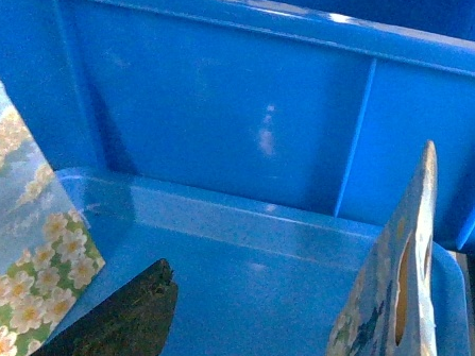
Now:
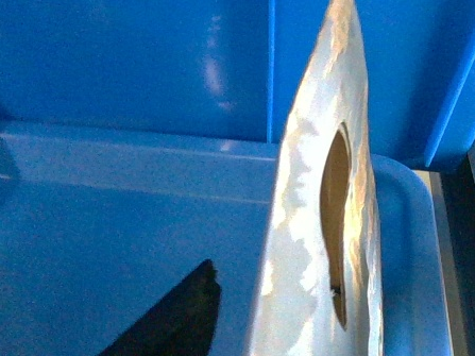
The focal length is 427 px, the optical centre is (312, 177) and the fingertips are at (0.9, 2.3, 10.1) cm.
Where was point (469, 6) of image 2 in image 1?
out of view
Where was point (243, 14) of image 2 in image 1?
[332, 133]
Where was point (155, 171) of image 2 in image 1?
[235, 227]
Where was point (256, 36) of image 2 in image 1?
[338, 148]
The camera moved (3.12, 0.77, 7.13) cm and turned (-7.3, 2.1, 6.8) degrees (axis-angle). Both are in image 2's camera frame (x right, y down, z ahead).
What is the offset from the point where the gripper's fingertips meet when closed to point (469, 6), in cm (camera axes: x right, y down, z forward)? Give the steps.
Same point in image 1: out of view, so can't triangulate
Depth ≈ 18.9 cm
Right of the camera = (x − centre x) × depth ÷ focal length = (469 − 312) × 18.9 ÷ 427 = 6.9 cm
Down from the camera = (y − centre y) × depth ÷ focal length = (6 − 177) × 18.9 ÷ 427 = -7.6 cm
From the fingertips = (right, down, depth) − fingertips = (6.9, -7.6, 18.9) − (0.9, 2.3, 10.1) = (6.0, -9.9, 8.8) cm
Between the fingers? no
